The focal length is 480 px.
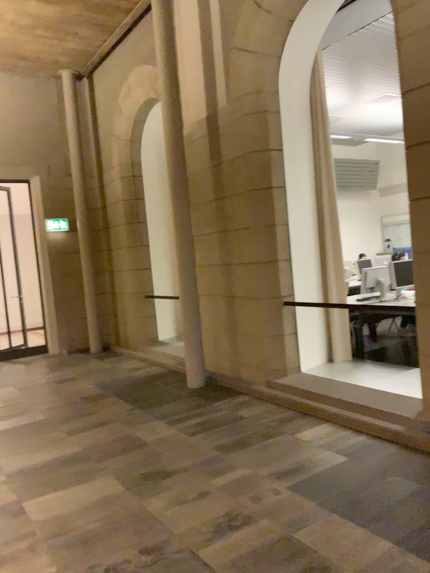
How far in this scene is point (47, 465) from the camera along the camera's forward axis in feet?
11.7

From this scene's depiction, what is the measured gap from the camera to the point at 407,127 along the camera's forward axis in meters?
3.50

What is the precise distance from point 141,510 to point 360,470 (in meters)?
1.41

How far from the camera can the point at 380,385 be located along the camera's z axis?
435 cm

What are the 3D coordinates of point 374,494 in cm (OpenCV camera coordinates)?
(93, 124, 276)

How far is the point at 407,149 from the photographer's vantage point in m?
3.51

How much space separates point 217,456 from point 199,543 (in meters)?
1.05

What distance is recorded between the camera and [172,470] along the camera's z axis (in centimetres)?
331

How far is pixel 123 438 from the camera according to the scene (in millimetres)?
3982

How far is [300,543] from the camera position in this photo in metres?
2.36

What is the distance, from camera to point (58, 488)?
3.19 metres

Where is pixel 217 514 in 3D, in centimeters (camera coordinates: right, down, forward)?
(2, 132, 269)

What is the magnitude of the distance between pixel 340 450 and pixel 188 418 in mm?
1478

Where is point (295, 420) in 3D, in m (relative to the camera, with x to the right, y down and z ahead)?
(0.70, 1.21, 4.11)

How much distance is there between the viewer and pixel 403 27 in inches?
134
